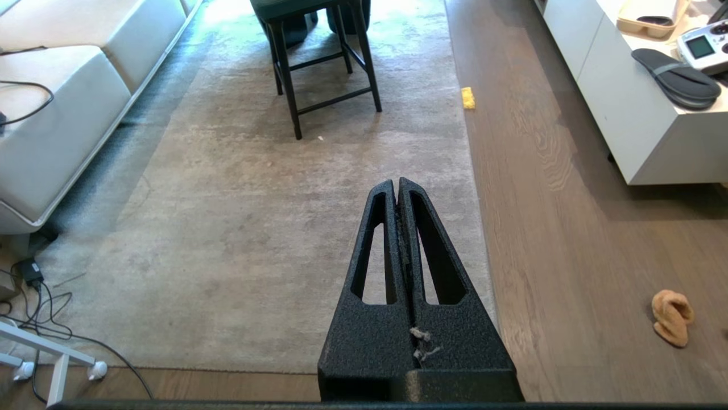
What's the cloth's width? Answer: About 11cm
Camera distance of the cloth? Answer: About 101cm
